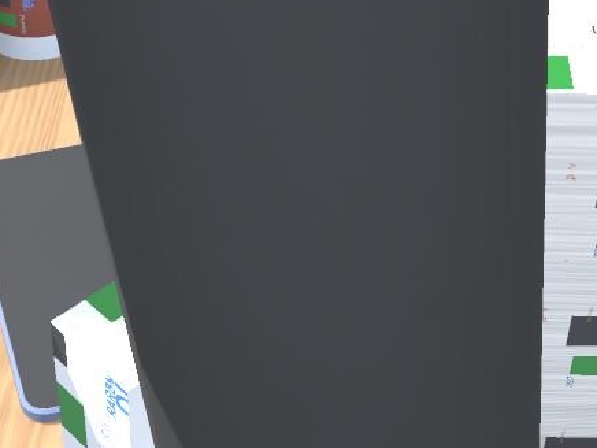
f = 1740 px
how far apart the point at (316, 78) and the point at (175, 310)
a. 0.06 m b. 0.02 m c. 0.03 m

a

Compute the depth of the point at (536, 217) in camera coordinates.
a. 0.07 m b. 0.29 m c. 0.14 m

b

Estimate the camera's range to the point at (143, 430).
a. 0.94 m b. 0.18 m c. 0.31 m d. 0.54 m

d

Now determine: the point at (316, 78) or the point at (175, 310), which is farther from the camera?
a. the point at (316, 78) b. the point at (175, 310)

b

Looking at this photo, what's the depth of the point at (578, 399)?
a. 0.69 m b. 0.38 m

a

